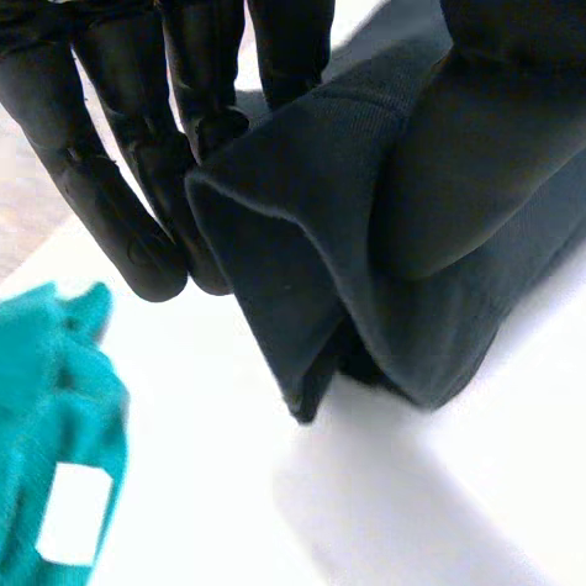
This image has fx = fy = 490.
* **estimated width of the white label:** 3.1 cm
